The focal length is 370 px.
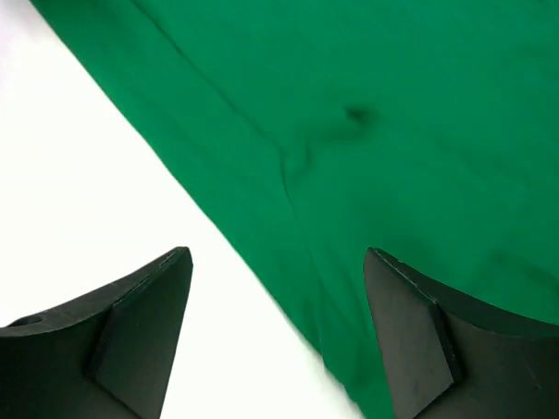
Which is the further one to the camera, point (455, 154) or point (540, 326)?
point (455, 154)

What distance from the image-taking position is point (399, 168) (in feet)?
0.971

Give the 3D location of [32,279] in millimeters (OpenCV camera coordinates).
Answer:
(-257, 73, 374)

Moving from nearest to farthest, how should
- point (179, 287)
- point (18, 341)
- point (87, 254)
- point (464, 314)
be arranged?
1. point (18, 341)
2. point (464, 314)
3. point (179, 287)
4. point (87, 254)

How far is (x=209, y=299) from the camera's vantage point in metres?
0.336

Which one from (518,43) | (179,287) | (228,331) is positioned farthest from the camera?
(228,331)

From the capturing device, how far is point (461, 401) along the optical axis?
7.1 centimetres

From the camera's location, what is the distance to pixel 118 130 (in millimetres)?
346

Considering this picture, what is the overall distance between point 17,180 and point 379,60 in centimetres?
37.5

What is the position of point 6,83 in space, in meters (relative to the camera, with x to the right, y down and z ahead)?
(-0.283, -0.131, 0.370)

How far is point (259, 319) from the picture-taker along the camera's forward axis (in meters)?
0.327

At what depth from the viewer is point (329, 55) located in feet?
0.995

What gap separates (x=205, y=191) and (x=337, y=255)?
0.129m

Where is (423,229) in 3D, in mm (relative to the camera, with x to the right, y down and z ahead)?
(116, 16, 294)

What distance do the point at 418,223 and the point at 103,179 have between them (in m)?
0.293

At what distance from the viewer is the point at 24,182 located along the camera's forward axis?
37.1 cm

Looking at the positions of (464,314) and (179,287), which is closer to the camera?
(464,314)

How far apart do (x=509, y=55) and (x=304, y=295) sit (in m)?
0.251

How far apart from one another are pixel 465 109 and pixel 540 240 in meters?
0.115

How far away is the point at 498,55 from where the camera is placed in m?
0.278

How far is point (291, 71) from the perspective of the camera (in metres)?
0.310

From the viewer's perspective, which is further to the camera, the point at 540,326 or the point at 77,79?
the point at 77,79

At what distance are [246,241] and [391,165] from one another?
5.47 inches
